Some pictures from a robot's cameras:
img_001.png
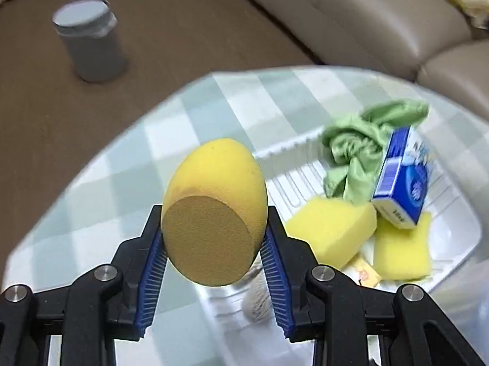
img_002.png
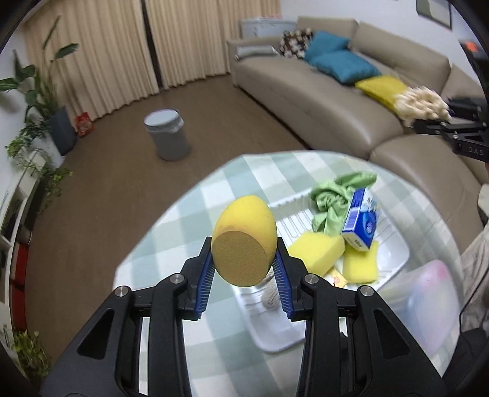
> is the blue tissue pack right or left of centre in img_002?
right
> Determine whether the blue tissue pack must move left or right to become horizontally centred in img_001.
left
